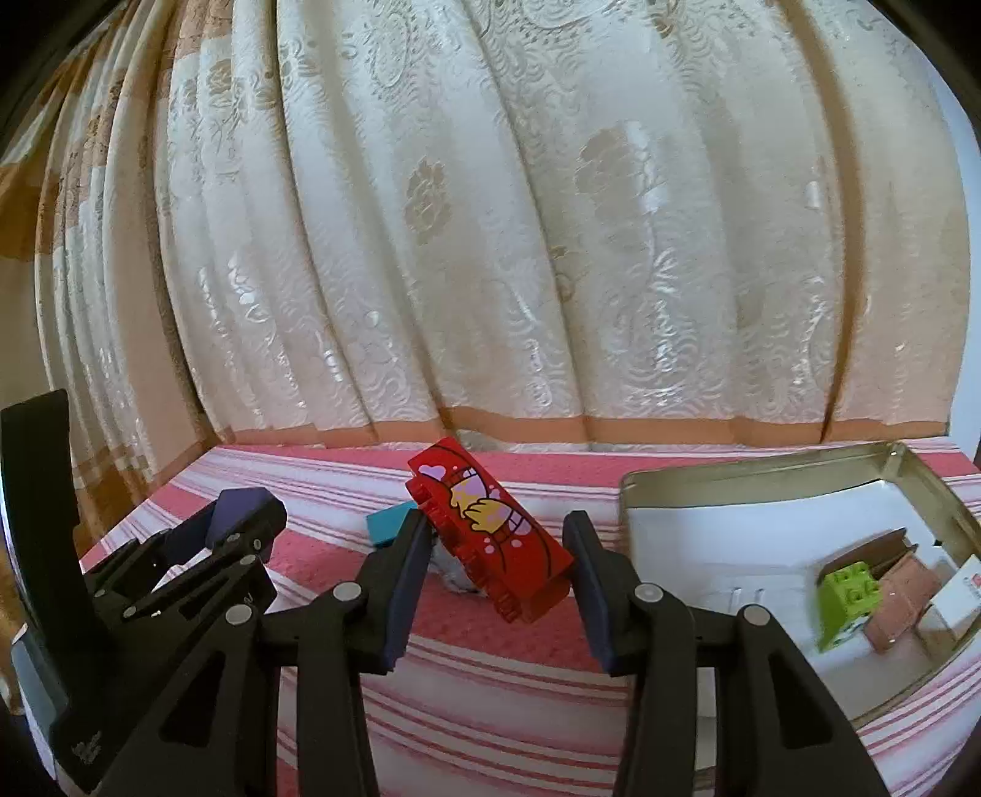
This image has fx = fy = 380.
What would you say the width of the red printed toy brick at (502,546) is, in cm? roughly 2.4 cm
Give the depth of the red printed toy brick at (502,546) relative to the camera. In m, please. Roughly 0.099 m.
